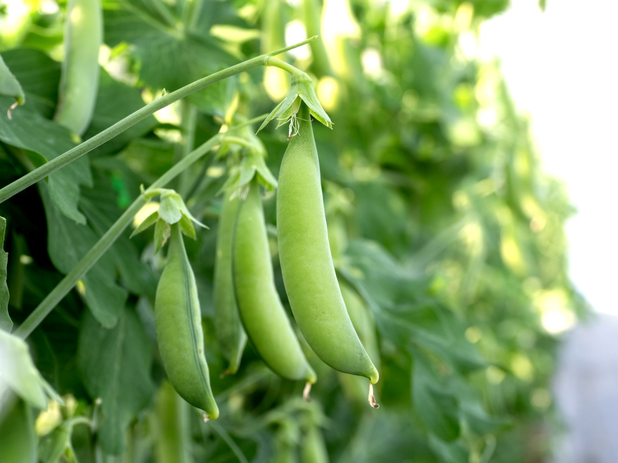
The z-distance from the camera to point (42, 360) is 28.4 centimetres.
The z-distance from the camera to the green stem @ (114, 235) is 24.0 centimetres.
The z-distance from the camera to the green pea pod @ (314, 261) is 22.0 centimetres.
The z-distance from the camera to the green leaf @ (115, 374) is 29.8 centimetres.
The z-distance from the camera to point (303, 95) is 22.5 centimetres.
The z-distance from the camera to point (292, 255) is 22.1 centimetres.
